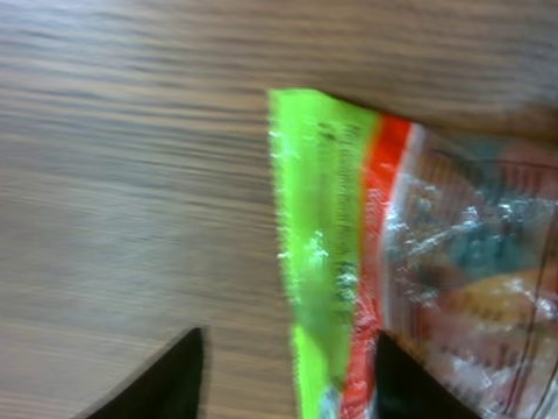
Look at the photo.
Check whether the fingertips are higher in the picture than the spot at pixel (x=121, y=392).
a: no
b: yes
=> b: yes
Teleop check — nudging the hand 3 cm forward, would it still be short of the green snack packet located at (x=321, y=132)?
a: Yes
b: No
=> b: No
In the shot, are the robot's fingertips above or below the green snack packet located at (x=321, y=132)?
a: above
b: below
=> b: below
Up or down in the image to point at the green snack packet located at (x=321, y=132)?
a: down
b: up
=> b: up
